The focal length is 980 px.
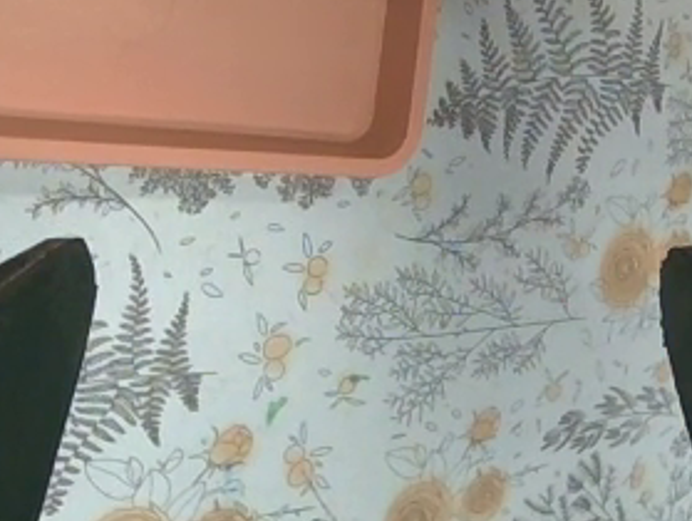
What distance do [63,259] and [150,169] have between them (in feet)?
0.73

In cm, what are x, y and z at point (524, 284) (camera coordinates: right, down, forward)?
(8.8, 1.1, 48.2)

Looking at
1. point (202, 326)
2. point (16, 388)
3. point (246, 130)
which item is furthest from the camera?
point (202, 326)

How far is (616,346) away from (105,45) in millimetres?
331

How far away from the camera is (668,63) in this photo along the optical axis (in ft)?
1.65

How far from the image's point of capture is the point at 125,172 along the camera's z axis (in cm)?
35.5

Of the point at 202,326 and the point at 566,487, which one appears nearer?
the point at 202,326

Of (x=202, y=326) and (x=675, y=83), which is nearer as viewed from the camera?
(x=202, y=326)

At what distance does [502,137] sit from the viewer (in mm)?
450

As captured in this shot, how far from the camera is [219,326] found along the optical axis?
1.287 feet

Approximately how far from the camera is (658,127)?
509 mm

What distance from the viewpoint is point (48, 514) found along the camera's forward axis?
1.222 ft

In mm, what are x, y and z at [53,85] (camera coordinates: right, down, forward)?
(-95, -57, 315)

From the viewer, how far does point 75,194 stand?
0.35 m

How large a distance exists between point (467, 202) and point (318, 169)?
114mm

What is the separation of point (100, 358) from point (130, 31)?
4.80 inches

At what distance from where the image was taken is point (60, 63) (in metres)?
0.32

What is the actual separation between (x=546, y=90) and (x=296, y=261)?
0.498ft

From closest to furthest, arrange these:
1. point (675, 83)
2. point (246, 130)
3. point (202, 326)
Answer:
point (246, 130)
point (202, 326)
point (675, 83)

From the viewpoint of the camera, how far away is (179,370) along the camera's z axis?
38.7cm

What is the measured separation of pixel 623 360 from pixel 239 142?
288 millimetres

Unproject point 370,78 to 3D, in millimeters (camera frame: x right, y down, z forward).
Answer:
(10, -73, 381)

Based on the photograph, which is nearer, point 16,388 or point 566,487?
point 16,388
